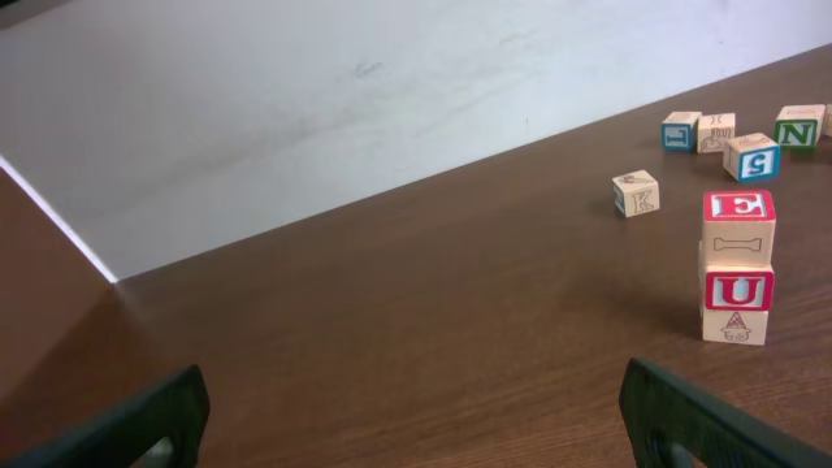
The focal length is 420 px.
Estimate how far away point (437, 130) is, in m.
0.595
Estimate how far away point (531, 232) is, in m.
0.425
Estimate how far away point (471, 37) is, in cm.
53.7
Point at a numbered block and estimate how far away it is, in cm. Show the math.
Location: (752, 150)
Opposite edges: (751, 134), (751, 181)
Size in pixels = 181 - 134 = 47 px
Physical size: about 4.3 cm
Depth = focal length * physical size / size in pixels = 420 * 4.3 / 47 = 38.4 cm
